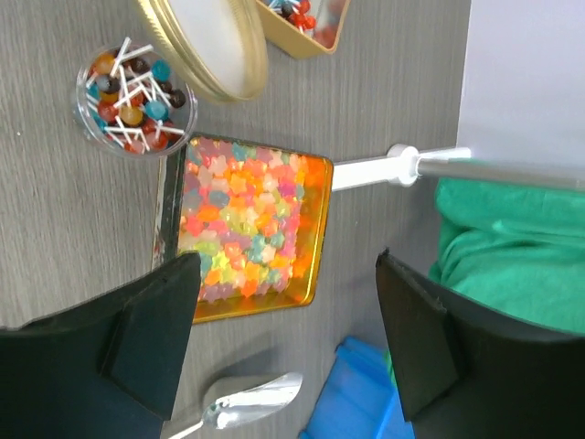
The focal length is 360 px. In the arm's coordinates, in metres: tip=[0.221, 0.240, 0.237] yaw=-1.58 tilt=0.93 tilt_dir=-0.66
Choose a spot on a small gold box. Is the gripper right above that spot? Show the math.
Small gold box: at (305, 19)
Spot straight below the gripper: (132, 203)
Offset right in the image: about 0.182 m
Offset up in the image: about 0.188 m
Image right, in the arm's axes = (cos(yaw), sin(yaw)) = (cos(-1.58), sin(-1.58)) = (-0.009, -1.000)
Image up, in the arm's axes = (-sin(yaw), cos(yaw)) = (1.000, -0.009)
Move = offset right * image right + offset up * image up = 0.182 * (-0.009, -1.000) + 0.188 * (1.000, -0.009) = (0.186, -0.184) m
New position = tip + move = (0.221, 0.240) + (0.186, -0.184) = (0.407, 0.056) m
Distance to move = sqrt(0.186^2 + (-0.184)^2) = 0.262 m
Lined up (within 0.02 m)? 0.262 >= 0.02, so no
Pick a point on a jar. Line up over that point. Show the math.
Jar: at (135, 100)
Spot straight below the gripper: (132, 203)
Offset right in the image: about -0.006 m
Offset up in the image: about 0.083 m
Image right, in the arm's axes = (cos(yaw), sin(yaw)) = (cos(-1.58), sin(-1.58)) = (-0.009, -1.000)
Image up, in the arm's axes = (-sin(yaw), cos(yaw)) = (1.000, -0.009)
Move = offset right * image right + offset up * image up = -0.006 * (-0.009, -1.000) + 0.083 * (1.000, -0.009) = (0.083, 0.005) m
New position = tip + move = (0.221, 0.240) + (0.083, 0.005) = (0.304, 0.245) m
Distance to move = sqrt(0.083^2 + 0.005^2) = 0.083 m
Lined up before moving (within 0.02 m)? 0.083 >= 0.02, so no
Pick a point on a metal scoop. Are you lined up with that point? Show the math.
Metal scoop: at (251, 402)
Spot straight below the gripper: (132, 203)
Offset right in the image: about 0.098 m
Offset up in the image: about -0.223 m
Image right, in the arm's axes = (cos(yaw), sin(yaw)) = (cos(-1.58), sin(-1.58)) = (-0.009, -1.000)
Image up, in the arm's axes = (-sin(yaw), cos(yaw)) = (1.000, -0.009)
Move = offset right * image right + offset up * image up = 0.098 * (-0.009, -1.000) + (-0.223) * (1.000, -0.009) = (-0.224, -0.096) m
New position = tip + move = (0.221, 0.240) + (-0.224, -0.096) = (-0.003, 0.144) m
Distance to move = sqrt((-0.224)^2 + (-0.096)^2) = 0.244 m
Lined up (within 0.02 m)? 0.244 >= 0.02, so no
